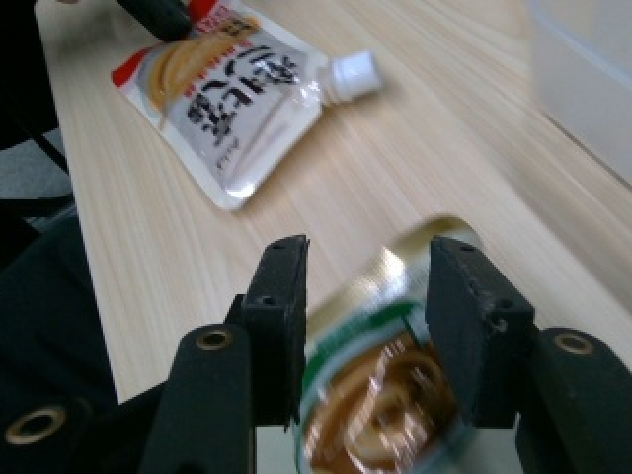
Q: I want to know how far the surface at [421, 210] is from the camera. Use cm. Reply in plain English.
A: By my estimate, the surface at [421, 210] is 17.2 centimeters from the camera.
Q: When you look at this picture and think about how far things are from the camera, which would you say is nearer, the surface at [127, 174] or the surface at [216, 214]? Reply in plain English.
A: Of the surface at [127, 174] and the surface at [216, 214], the one in front from the camera's view is the surface at [216, 214].
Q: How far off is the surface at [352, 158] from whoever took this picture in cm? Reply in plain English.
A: Along the camera's viewing axis, the surface at [352, 158] is 19.5 centimeters out.
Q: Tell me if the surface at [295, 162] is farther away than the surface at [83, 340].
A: nope
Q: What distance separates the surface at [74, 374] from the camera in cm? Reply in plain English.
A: From where the picture was taken, the surface at [74, 374] is about 25.7 centimeters away.
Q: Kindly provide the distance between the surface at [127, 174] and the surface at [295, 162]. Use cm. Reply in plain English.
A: distance from the surface at [127, 174] to the surface at [295, 162] is roughly 10.4 centimeters
